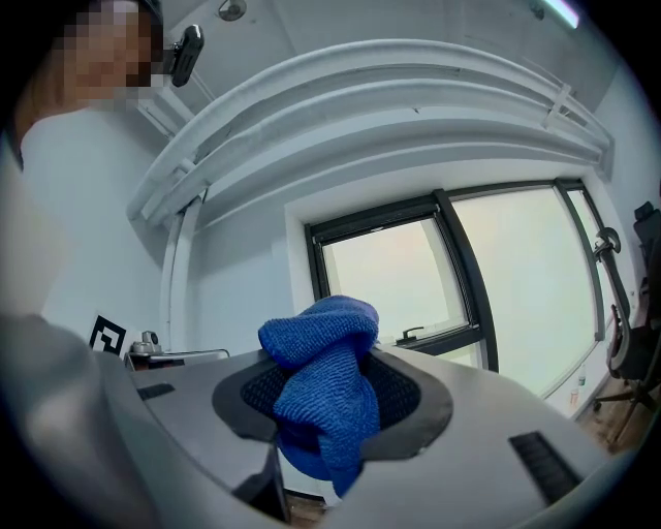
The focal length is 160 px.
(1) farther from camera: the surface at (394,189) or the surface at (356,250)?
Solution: The surface at (356,250)
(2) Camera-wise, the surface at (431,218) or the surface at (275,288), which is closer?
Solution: The surface at (275,288)
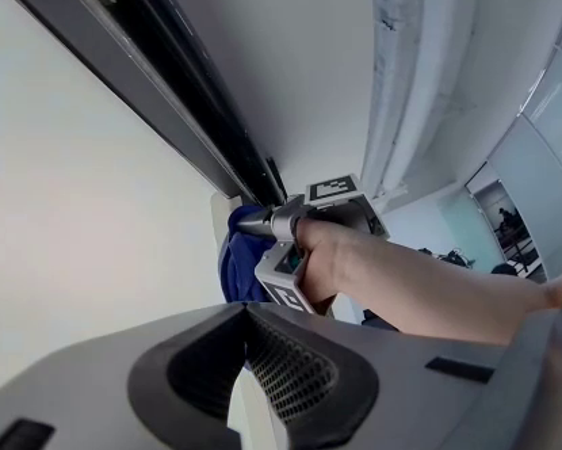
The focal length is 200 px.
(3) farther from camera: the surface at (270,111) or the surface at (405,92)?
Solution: The surface at (405,92)
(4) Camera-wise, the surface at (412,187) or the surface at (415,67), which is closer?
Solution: The surface at (415,67)
